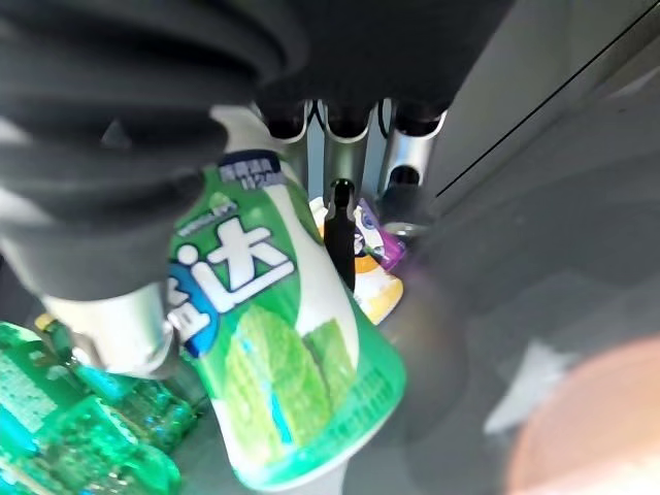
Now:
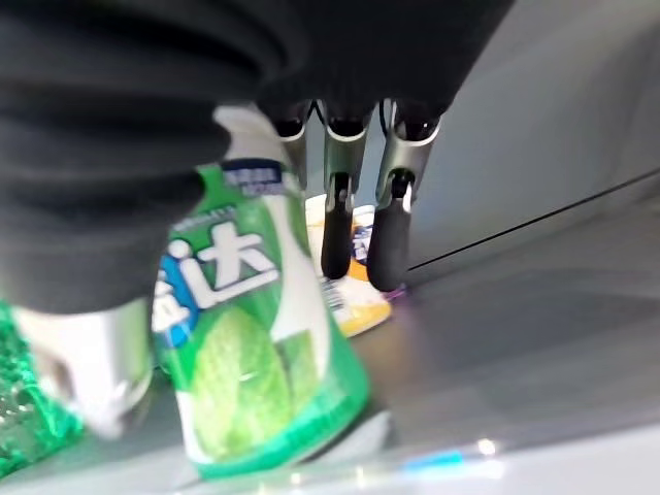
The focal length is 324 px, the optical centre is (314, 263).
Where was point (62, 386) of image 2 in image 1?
on the gripper
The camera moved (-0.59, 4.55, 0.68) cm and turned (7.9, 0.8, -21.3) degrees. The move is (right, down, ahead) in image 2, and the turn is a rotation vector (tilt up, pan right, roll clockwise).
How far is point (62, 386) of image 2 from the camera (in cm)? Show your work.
In image 1: it moves with the camera, so can't triangulate
Depth by eye ≈ 7.8 cm
